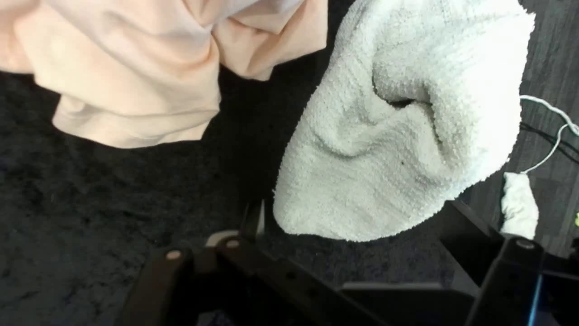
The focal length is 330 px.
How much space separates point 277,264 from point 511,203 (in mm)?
1765

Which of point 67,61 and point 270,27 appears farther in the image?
point 270,27

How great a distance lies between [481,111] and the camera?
0.635ft

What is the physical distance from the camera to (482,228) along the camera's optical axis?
5.00 inches

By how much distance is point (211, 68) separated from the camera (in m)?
0.174

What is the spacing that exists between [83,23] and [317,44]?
0.413 ft

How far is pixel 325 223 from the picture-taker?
236mm

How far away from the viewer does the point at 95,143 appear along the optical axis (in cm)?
21.8

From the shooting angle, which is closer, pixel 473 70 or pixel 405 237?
pixel 473 70

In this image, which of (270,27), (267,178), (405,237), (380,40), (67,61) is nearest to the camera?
(67,61)

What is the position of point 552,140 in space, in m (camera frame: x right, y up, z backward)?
(1.230, 0.118, -1.561)

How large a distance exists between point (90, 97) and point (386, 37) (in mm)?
185

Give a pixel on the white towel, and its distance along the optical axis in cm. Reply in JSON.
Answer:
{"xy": [393, 150], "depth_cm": 21.8}

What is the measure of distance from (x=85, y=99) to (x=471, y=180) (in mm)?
226

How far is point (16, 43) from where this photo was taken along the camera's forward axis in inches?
6.24

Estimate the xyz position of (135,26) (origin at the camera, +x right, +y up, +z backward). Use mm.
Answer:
(-68, 61, -145)

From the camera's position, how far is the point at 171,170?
23.3 cm

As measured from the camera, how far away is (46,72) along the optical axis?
0.541 ft
